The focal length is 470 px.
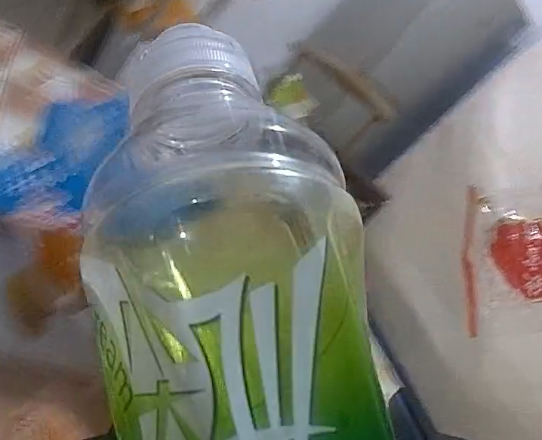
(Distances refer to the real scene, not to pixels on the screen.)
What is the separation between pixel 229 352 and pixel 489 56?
2557 millimetres

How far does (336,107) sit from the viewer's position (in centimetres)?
215.4

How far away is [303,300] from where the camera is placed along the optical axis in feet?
0.293

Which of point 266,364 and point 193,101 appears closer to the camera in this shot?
point 266,364

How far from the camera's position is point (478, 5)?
6.435ft

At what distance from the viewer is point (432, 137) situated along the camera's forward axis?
218.1 cm

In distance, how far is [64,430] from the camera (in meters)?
0.219

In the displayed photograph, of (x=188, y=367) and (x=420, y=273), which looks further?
(x=420, y=273)

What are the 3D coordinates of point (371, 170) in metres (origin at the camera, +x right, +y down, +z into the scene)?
(0.515, -0.263, 2.360)

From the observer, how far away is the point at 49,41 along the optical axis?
53.93 inches

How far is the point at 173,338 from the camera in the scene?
0.086 m

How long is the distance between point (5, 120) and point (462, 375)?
66.55 inches

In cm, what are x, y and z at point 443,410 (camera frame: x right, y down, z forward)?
(66.4, 71.2, 158.4)

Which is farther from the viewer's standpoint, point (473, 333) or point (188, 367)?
point (473, 333)

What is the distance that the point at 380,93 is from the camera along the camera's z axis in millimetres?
2161

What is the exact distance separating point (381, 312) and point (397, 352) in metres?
0.202

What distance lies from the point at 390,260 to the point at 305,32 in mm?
1382

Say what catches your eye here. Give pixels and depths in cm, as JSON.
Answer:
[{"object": "blue wrapper", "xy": [46, 164], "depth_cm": 24.4}, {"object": "bottle", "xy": [257, 405], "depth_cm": 7.8}]
